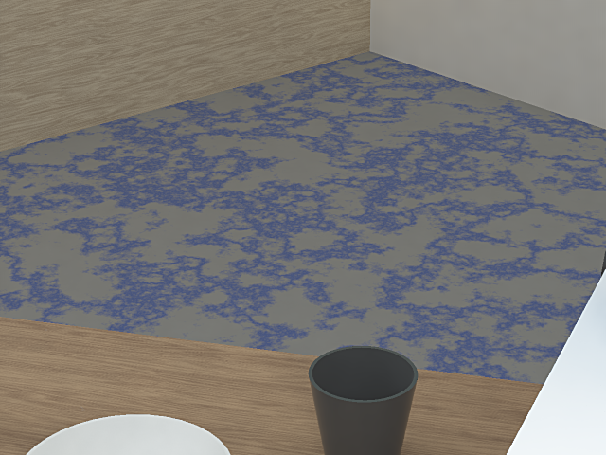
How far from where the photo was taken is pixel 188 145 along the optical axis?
361.7 centimetres

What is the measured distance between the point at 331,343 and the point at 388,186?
79.6 centimetres

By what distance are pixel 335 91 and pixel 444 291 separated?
129.7 centimetres

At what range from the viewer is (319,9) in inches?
163.90

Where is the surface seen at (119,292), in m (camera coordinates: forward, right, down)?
(2.849, -0.384, 0.136)

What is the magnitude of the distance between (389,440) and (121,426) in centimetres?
21.4

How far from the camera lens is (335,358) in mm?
1095

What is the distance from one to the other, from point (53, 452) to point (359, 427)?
0.239 meters

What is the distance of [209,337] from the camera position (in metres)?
2.670

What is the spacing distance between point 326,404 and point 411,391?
6.6 cm

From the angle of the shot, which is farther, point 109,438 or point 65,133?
point 65,133

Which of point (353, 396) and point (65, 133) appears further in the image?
point (65, 133)

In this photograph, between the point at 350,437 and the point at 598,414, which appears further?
the point at 350,437

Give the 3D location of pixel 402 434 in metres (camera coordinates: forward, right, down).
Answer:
(1.067, 0.078, 0.162)

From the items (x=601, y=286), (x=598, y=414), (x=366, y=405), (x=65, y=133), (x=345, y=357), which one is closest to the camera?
(x=598, y=414)

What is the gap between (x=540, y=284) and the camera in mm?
2865

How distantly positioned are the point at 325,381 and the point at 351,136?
2.602 metres

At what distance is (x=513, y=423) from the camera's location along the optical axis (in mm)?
1138

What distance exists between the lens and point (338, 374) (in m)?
1.100

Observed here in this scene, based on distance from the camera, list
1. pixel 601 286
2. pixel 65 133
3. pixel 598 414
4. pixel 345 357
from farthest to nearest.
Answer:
pixel 65 133 > pixel 345 357 > pixel 601 286 > pixel 598 414

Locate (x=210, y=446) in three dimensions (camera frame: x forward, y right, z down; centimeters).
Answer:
(105.7, -7.2, 17.0)

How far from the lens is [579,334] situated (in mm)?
629

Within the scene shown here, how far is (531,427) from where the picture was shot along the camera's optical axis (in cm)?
55.8
